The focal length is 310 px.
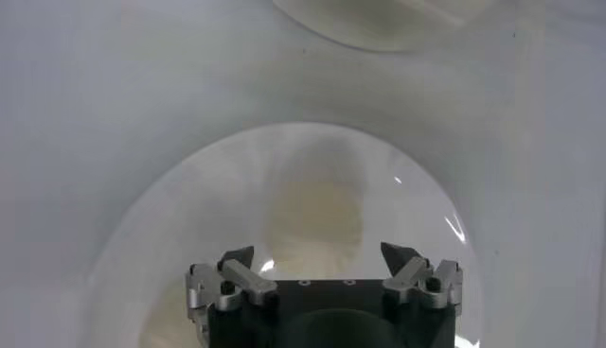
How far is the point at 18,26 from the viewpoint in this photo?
0.21 m

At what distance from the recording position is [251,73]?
251mm

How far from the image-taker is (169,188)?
8.31 inches

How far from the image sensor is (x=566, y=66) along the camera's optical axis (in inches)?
13.40

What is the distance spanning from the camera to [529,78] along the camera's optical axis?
32.7cm

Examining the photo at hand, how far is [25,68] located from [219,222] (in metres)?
0.17

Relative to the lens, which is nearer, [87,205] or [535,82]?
[87,205]

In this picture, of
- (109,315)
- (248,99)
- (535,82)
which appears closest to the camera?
(109,315)

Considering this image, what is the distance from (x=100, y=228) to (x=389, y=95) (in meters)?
0.26

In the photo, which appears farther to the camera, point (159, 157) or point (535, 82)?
point (535, 82)

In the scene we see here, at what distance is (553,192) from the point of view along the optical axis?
0.33 m

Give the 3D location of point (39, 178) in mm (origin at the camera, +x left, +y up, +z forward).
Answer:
(183, 1, 212)

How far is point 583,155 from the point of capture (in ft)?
1.13

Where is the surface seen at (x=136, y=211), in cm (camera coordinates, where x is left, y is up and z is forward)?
(11.1, -2.1, 20.3)

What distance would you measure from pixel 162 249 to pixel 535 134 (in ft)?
1.23

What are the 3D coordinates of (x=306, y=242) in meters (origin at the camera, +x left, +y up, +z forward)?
(-0.001, -0.052, 0.257)

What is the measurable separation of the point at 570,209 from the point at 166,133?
41.5 centimetres

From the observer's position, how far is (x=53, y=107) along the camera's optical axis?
0.705 feet

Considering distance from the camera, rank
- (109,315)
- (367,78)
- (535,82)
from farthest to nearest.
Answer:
1. (535,82)
2. (367,78)
3. (109,315)

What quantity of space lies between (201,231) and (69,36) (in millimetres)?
166

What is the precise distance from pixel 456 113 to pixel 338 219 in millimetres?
159

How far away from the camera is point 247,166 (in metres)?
0.23

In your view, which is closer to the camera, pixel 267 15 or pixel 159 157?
pixel 159 157
